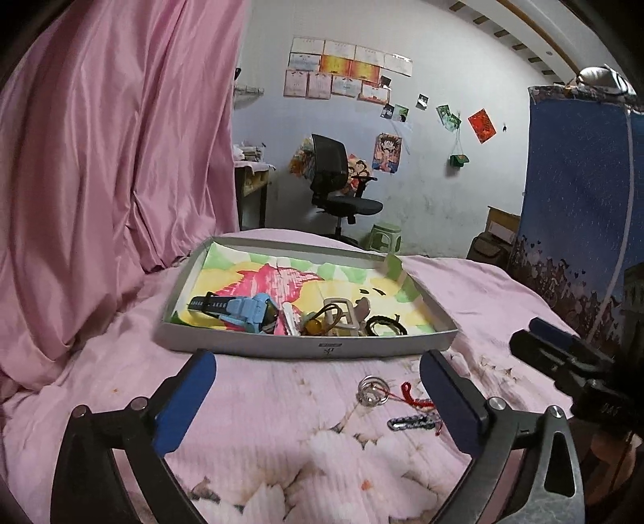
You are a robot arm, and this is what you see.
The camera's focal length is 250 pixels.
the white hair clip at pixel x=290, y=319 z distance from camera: 287 millimeters.
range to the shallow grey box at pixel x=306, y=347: 229 millimeters.
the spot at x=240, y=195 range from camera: 985 millimeters.
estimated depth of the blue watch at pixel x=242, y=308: 218 millimeters.
